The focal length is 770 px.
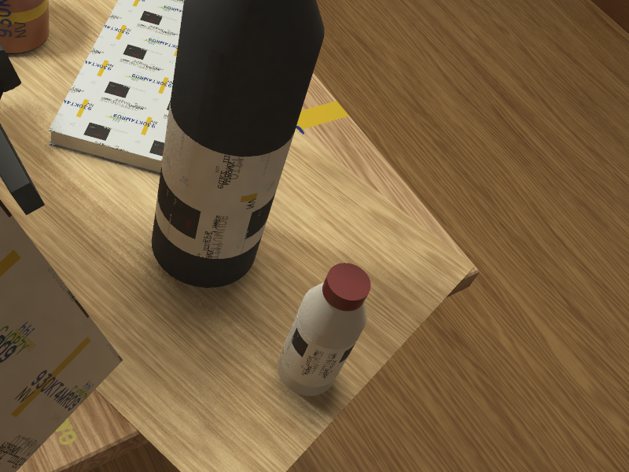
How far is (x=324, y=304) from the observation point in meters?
0.516

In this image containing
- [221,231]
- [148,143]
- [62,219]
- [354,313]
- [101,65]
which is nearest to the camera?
[354,313]

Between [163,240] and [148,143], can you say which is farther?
[148,143]

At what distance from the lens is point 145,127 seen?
2.268ft

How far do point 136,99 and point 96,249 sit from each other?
163 mm

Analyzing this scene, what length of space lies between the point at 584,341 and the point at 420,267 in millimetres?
1043

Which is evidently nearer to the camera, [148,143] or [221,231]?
[221,231]

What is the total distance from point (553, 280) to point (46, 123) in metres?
1.274

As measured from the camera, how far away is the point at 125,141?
0.675 meters

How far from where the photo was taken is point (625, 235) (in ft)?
6.037

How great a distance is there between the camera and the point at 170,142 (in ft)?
1.744

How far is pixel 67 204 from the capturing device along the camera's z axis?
64.1 cm

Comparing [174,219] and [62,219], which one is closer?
[174,219]

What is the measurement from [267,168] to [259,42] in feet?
0.357

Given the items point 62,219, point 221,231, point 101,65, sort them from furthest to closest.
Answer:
point 101,65 → point 62,219 → point 221,231

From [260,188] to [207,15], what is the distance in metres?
0.138

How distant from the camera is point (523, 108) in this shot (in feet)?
6.733

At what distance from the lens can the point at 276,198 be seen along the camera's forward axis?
70.2 centimetres

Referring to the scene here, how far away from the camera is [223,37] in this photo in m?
0.443

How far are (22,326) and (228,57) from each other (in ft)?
0.805

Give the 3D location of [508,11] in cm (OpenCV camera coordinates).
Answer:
(58.6, -67.8, 233.4)

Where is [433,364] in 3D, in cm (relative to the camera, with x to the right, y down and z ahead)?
(22.8, 24.6, 147.8)

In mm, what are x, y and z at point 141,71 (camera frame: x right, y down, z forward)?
(-165, -156, 734)
